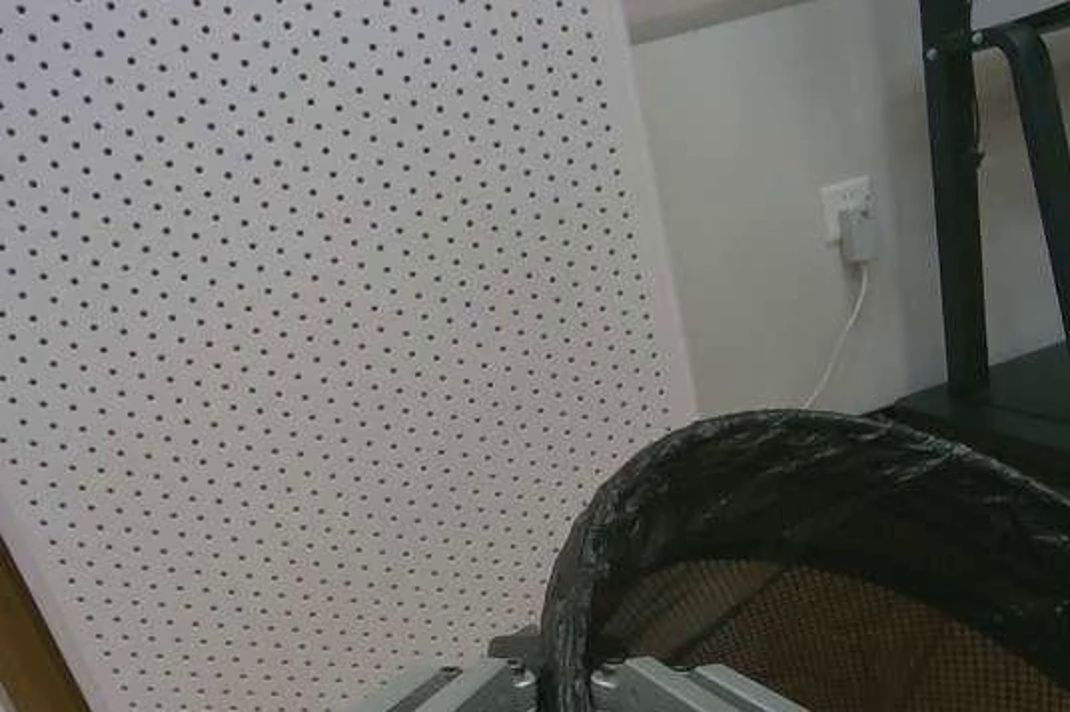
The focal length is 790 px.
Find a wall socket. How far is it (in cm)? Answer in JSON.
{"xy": [855, 194], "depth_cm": 120.3}
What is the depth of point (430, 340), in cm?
59.4
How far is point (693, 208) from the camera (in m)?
1.162
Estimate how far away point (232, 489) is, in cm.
58.7
